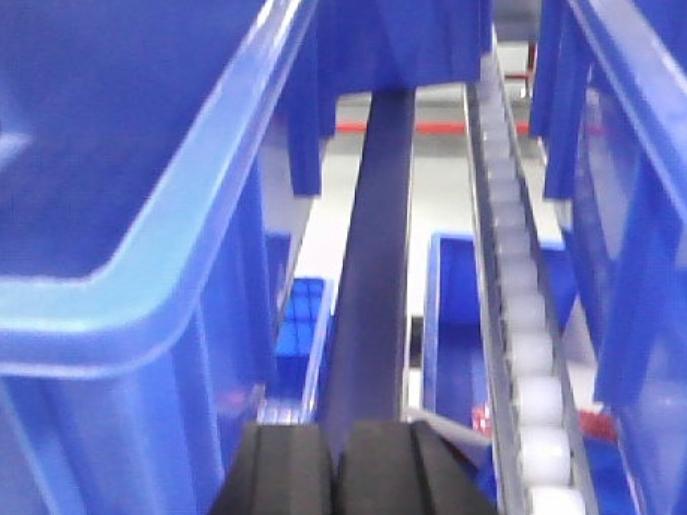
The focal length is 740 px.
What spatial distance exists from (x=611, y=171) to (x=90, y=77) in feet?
1.464

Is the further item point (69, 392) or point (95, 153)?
point (95, 153)

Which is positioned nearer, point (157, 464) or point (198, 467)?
point (157, 464)

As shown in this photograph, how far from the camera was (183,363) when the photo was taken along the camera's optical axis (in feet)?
0.718

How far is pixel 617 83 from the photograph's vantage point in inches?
11.84

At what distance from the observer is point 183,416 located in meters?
0.226

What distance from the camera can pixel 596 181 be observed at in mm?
393

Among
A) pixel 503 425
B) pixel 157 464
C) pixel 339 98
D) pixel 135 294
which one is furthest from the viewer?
pixel 339 98

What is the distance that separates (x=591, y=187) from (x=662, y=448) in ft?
0.523

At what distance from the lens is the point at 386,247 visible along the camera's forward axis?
467 mm

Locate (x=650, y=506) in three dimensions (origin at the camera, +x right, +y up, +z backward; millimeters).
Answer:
(124, -101, -302)

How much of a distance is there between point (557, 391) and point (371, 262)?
0.432 feet

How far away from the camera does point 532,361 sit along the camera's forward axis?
0.416m

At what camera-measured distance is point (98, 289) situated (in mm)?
176

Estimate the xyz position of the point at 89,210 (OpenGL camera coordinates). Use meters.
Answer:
(-0.188, 0.035, -0.547)

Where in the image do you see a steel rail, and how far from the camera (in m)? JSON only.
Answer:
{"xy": [374, 253], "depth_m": 0.463}

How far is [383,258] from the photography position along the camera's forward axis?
0.457 meters

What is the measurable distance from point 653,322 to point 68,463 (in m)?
0.222
